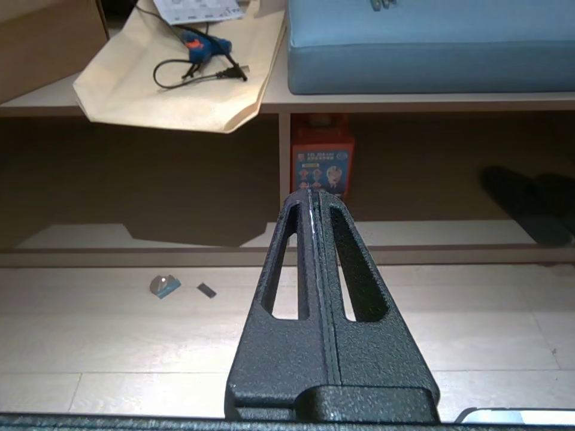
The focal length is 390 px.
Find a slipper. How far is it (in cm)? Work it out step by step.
Location: (515, 192)
Opposite edges: (490, 166), (568, 244)
Apparent size = √((568 - 490)² + (244 - 166)²) = 110 px
Actual size ≈ 26.3 cm
Depth = focal length · actual size / apparent size = 390 · 26.3 / 110 = 93.2 cm
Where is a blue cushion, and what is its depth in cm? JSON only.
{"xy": [433, 45], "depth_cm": 58.4}
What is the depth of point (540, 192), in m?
0.96
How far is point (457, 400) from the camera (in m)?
0.71
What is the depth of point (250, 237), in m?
0.88
